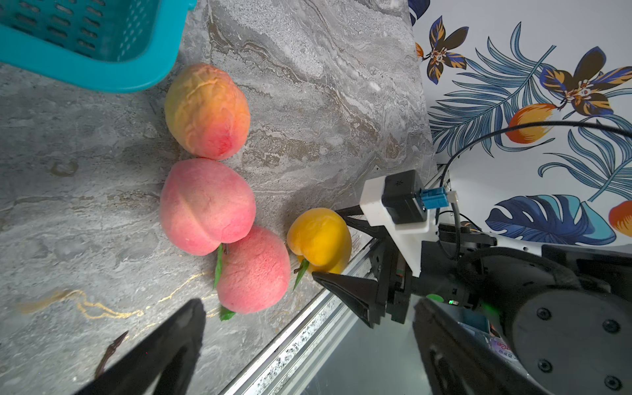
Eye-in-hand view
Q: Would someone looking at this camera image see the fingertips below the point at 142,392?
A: No.
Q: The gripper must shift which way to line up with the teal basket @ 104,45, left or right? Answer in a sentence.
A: Horizontally, the teal basket is offset from the gripper to the left.
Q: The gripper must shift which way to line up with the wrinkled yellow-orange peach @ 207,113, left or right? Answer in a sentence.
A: Horizontally, the wrinkled yellow-orange peach @ 207,113 is offset from the gripper to the left.
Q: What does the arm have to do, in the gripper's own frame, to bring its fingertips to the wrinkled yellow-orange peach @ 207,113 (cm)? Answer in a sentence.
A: In the gripper frame, the offset from the fingertips to the wrinkled yellow-orange peach @ 207,113 is 7.9 cm left, 5.9 cm up and 11.1 cm forward.
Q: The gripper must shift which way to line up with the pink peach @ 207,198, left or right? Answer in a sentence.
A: Horizontally, the pink peach @ 207,198 is offset from the gripper to the left.
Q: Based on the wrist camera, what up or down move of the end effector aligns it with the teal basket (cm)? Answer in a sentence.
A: In the gripper frame, the vertical correction needed to align with the teal basket is 10.3 cm up.
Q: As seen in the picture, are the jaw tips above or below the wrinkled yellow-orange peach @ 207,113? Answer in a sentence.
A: The jaw tips appear below the wrinkled yellow-orange peach @ 207,113 in the picture.
